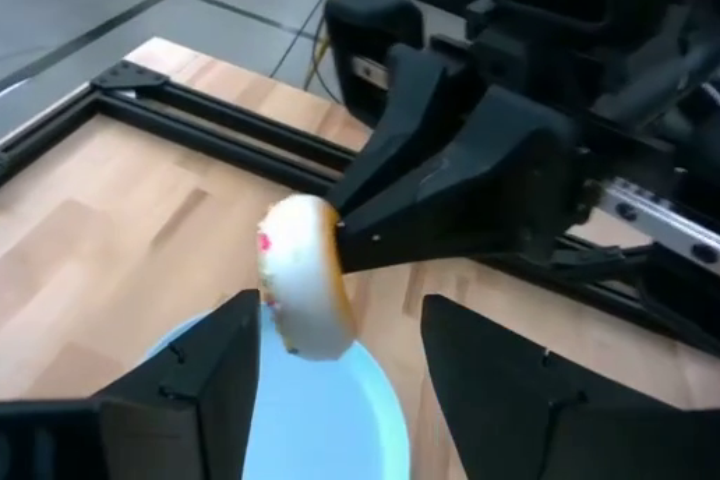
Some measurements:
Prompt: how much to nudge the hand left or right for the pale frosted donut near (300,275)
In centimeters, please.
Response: About 1.2 centimeters left, I think.

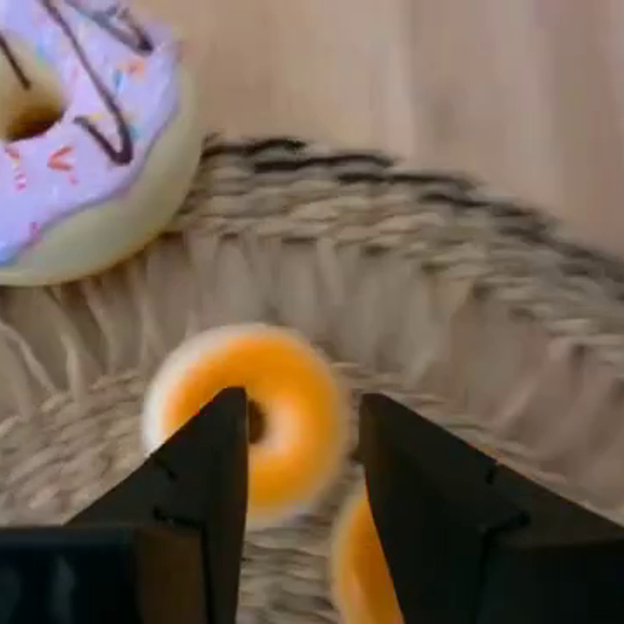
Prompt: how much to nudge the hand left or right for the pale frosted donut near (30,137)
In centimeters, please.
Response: About 6.8 centimeters left, I think.

